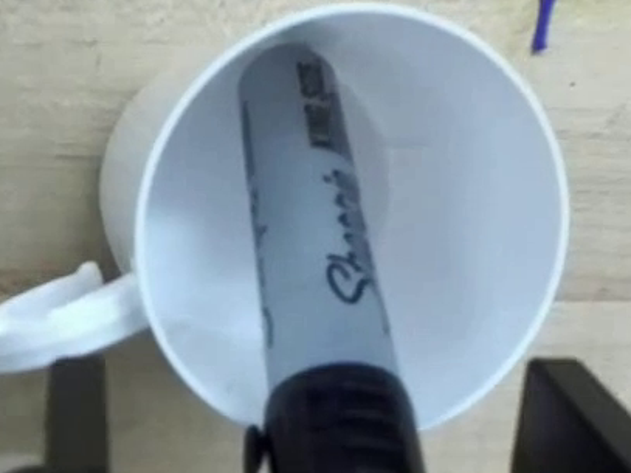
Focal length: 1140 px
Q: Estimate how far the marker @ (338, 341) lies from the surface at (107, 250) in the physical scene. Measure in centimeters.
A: About 9.5 cm
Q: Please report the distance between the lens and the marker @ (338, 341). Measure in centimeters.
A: About 18.0 cm
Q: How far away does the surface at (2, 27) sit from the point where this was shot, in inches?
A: About 9.7 in
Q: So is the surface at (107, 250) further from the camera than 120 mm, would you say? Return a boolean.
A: True
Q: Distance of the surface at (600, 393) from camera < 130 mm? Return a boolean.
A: False
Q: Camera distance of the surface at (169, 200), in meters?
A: About 0.215 m
